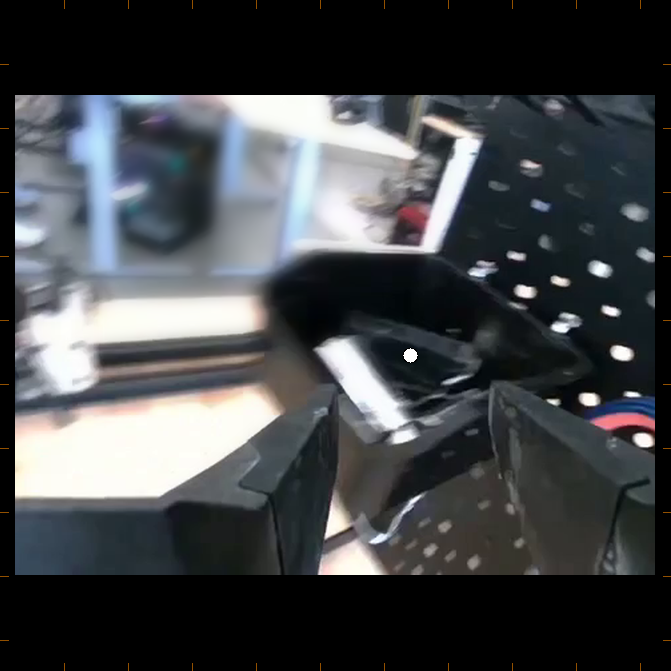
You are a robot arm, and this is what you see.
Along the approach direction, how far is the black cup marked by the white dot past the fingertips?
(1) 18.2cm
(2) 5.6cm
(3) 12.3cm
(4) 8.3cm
4
